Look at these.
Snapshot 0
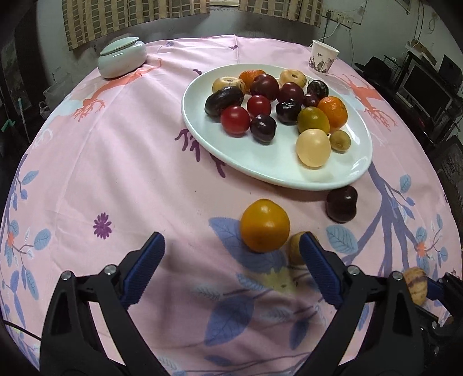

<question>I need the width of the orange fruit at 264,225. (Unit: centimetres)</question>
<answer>3.8</answer>
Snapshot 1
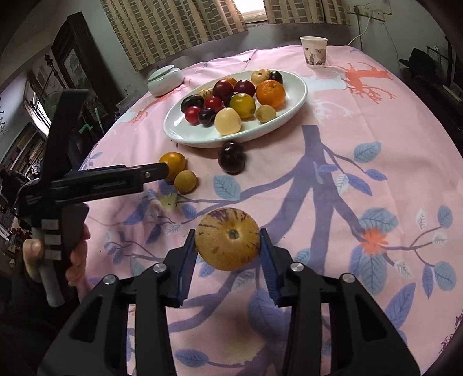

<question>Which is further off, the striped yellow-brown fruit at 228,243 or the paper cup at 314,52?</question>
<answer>paper cup</answer>
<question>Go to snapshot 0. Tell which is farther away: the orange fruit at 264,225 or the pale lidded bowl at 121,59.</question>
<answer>pale lidded bowl</answer>
